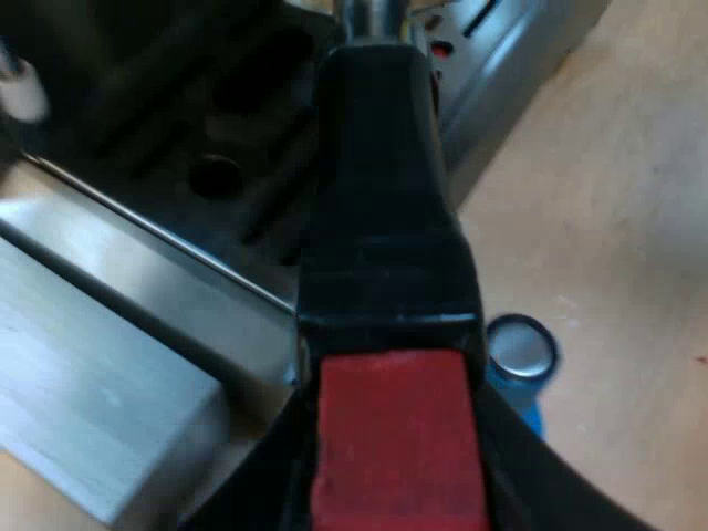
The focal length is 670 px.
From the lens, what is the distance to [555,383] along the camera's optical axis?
0.274 meters

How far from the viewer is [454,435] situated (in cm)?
8.4

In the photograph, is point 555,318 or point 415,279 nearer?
point 415,279

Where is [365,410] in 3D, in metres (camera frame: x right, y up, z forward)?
(0.000, -0.016, 0.086)

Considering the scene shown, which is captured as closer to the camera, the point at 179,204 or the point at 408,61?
the point at 408,61

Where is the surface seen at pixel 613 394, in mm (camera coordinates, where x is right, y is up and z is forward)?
(101, -45, 274)

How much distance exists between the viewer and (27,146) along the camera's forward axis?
23.3 cm

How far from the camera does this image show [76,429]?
19.6 centimetres

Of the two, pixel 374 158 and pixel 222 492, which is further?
pixel 374 158

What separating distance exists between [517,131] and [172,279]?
20.4 centimetres

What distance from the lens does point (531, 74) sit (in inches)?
11.94

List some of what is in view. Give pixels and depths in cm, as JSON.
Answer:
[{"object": "handle", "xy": [381, 222], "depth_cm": 10.5}, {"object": "blue tamper", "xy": [519, 352], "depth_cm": 20.2}, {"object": "table", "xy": [620, 222], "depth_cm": 32.1}]

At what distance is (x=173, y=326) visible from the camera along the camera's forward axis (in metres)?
0.216

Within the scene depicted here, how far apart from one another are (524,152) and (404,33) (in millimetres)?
212

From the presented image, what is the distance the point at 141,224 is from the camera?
229 millimetres

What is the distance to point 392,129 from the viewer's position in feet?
0.392

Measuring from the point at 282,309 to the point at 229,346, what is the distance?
0.067 ft

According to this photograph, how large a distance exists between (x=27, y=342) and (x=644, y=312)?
0.242 metres
